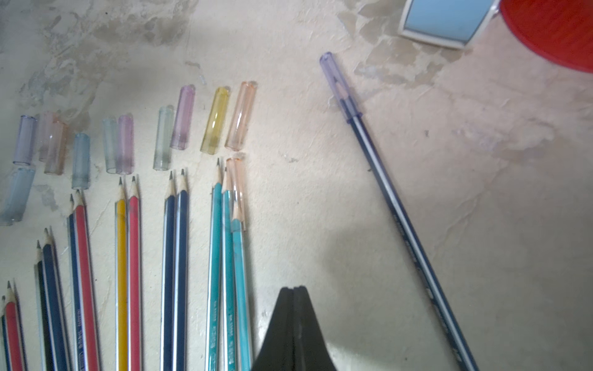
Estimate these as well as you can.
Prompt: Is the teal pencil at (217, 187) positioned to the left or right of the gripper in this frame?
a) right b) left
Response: b) left

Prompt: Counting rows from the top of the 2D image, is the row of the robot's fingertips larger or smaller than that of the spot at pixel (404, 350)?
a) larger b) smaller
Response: b) smaller

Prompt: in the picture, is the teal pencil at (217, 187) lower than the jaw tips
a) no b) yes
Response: a) no

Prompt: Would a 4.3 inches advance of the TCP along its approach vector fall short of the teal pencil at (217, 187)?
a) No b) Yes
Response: a) No

